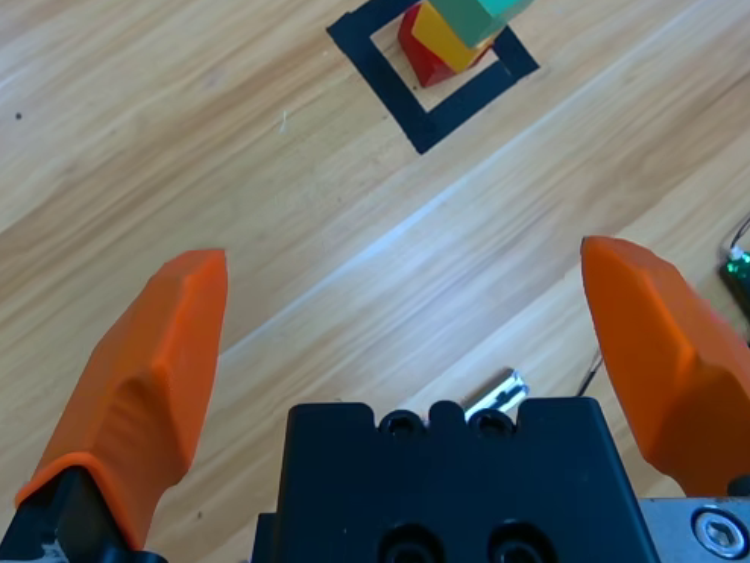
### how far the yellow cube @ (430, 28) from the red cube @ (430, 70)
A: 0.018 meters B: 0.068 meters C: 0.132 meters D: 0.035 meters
D

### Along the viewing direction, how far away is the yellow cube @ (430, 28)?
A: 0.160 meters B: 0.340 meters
B

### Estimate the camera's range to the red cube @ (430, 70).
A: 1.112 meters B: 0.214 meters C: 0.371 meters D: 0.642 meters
C

